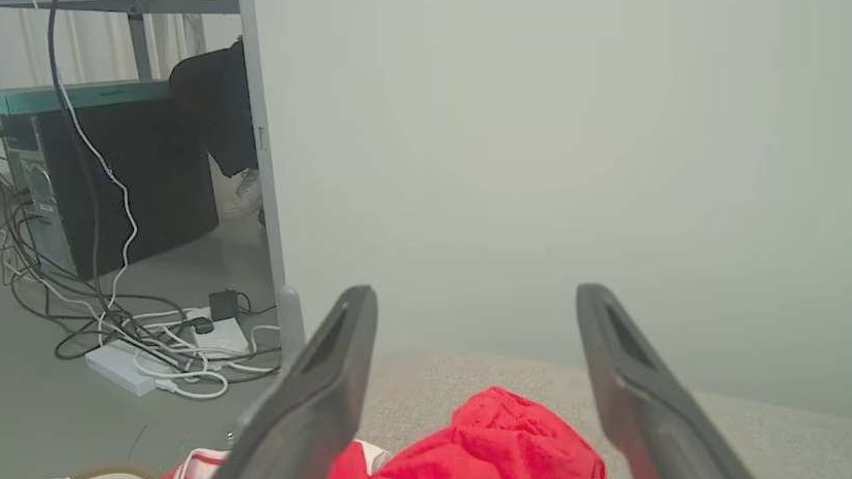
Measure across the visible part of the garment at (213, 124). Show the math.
Real span ~ 34.3 cm
Opposite edges: (205, 54), (218, 165)
Span in the image = sqrt((218 - 205)**2 + (165 - 54)**2) = 112 px
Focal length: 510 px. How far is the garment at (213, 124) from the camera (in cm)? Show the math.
Distance from the camera = focal length * real span / span in the image = 510 * 34.3 / 112 = 156.2 cm
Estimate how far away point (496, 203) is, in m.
0.71
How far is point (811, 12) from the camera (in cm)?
52.8
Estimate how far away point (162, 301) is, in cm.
132.4
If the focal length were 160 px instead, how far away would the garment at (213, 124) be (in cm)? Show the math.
Distance from the camera = focal length * real span / span in the image = 160 * 34.3 / 112 = 49.0 cm
